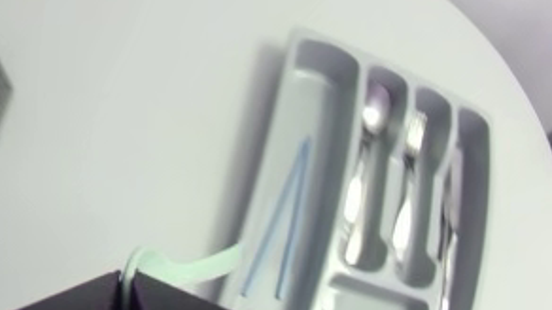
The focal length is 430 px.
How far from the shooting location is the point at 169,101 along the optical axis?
45.3cm

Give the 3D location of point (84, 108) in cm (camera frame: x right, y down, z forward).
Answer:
(-20.2, -5.1, 42.3)

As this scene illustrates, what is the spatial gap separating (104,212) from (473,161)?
0.441 metres

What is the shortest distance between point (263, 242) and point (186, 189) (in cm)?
9.4

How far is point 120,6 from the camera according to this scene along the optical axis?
0.484 metres

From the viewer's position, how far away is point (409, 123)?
1.538 ft

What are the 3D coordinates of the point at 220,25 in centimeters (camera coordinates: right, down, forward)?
(-6.2, -15.8, 51.0)

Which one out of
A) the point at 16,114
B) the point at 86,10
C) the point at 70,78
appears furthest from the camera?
the point at 86,10

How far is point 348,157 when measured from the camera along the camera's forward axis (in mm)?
426

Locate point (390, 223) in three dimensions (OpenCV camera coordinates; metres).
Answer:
(0.126, 0.070, 0.448)

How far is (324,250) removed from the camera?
401mm

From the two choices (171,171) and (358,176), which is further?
(358,176)

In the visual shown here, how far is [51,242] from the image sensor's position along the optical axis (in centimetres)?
36.4

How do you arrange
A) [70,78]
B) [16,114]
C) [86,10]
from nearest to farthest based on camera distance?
[16,114]
[70,78]
[86,10]

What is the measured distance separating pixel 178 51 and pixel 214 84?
58 millimetres

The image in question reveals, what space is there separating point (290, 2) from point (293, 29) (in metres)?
0.114

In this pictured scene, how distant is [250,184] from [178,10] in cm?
23.5

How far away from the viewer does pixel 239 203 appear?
0.434m

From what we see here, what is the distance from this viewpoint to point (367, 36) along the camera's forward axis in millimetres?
571

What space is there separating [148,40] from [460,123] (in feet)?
1.313

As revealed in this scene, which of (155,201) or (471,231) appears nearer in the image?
(155,201)

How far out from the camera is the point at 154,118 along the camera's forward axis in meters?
0.442

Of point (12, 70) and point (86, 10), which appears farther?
point (86, 10)
